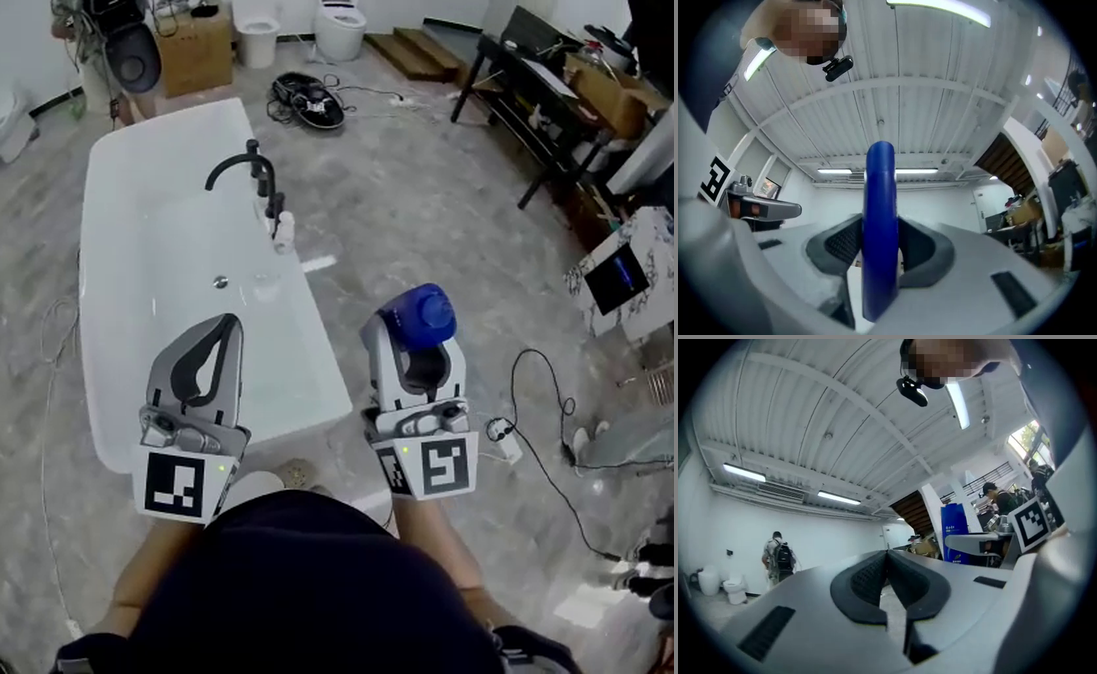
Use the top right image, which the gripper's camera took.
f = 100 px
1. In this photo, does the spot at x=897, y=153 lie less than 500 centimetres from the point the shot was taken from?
Yes
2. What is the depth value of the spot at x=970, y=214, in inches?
I'd say 108.4 inches.
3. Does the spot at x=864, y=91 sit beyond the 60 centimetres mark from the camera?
Yes
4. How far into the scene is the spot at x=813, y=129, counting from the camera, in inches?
It's roughly 76.5 inches from the lens.
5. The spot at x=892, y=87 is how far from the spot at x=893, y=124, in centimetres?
Somewhere around 69.5 centimetres.
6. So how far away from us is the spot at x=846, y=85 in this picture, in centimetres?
Its depth is about 111.2 centimetres.
